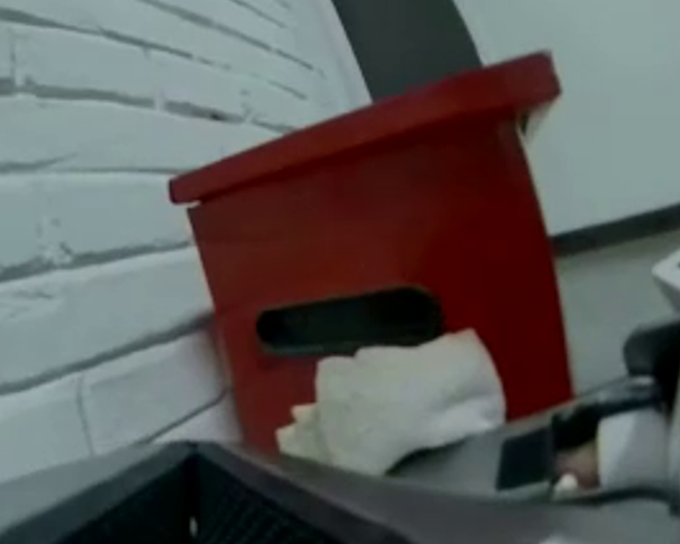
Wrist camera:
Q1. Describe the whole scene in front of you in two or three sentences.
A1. A red, box-like object with a dark slot in its side stands beside a white-painted brick wall, and the view is tilted. A crumpled white cloth-like item is in front of it, with dark and grey equipment along the bottom and right of the view. Behind the red object are a dark grey shape and a pale surface.

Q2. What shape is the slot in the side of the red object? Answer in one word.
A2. Oval

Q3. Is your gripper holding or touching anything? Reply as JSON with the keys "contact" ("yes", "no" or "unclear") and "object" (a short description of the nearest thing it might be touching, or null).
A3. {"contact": "unclear", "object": "crumpled white cloth-like item"}

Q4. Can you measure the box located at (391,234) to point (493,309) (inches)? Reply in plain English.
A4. The actual distance between the box located at (391,234) and point (493,309) is close to 2.1 in.

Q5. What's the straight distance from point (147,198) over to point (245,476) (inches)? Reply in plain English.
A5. The direct distance between point (147,198) and point (245,476) works out to 9.3 in.

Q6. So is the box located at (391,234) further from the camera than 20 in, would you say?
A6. No.

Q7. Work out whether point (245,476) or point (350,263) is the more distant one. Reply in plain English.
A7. Depth comparison of point (245,476) and point (350,263): the farther is point (350,263).

